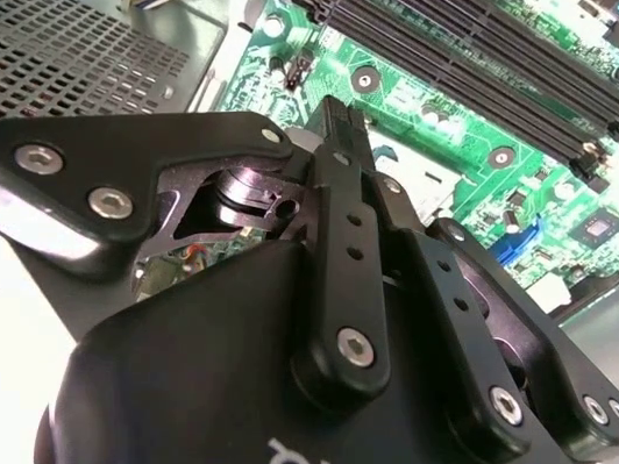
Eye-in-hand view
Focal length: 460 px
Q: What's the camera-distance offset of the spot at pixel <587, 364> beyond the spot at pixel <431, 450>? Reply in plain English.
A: Something like 1.4 inches.
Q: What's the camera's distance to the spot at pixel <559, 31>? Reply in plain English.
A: 7.0 inches from the camera.
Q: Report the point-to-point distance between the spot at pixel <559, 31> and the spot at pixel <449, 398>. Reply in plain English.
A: I get 6.4 inches.
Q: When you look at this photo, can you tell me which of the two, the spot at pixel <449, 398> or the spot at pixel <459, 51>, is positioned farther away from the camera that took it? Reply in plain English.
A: The spot at pixel <459, 51>, by depth.
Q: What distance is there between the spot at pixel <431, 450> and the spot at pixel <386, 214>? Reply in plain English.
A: Best guess: 2.5 inches.
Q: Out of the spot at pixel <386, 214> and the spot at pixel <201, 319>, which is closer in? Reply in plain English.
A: The spot at pixel <201, 319>, by the look of it.
